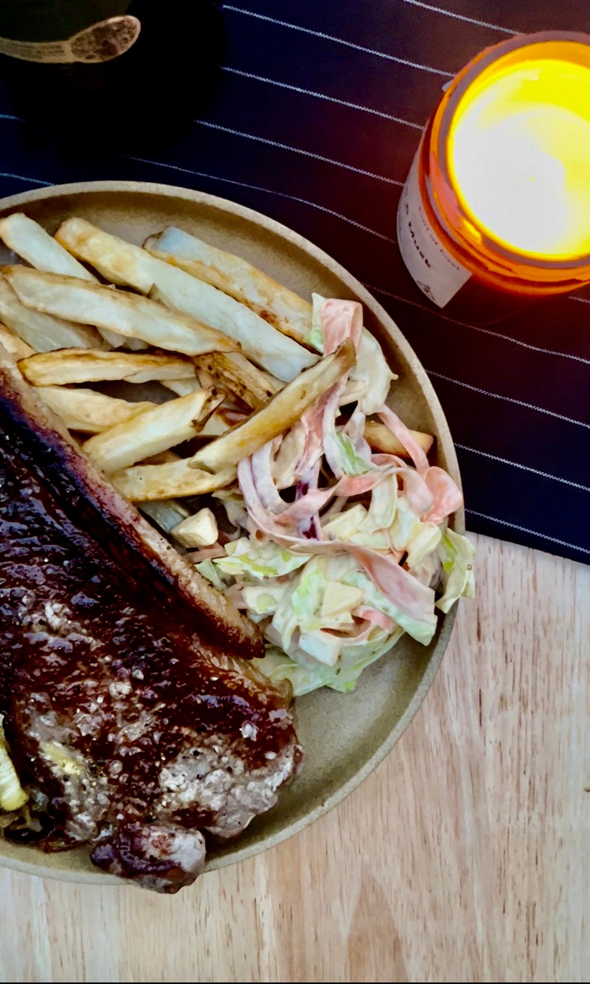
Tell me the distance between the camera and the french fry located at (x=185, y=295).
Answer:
0.328 m
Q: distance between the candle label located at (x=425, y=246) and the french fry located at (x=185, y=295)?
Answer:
0.081 m
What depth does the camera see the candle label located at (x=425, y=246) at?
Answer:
0.324 m
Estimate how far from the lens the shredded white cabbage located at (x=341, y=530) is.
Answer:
0.333 m
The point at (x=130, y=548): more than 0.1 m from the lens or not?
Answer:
yes
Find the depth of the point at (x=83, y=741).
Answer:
0.321 m
